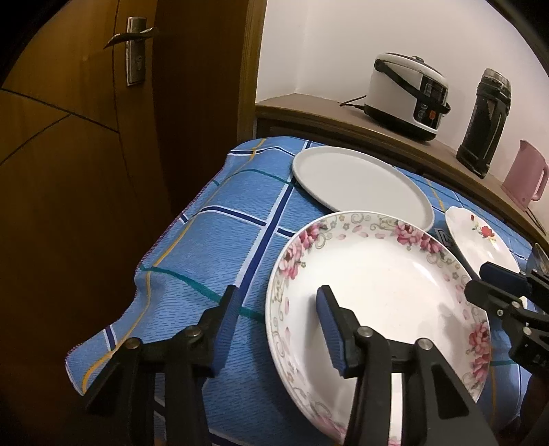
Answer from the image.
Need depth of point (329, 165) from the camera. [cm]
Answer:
26.7
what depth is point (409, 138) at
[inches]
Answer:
14.7
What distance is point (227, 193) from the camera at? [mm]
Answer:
192
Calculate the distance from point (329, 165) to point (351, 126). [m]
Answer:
0.147
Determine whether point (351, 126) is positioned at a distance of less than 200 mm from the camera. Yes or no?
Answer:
no
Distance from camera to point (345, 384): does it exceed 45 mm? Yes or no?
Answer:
yes
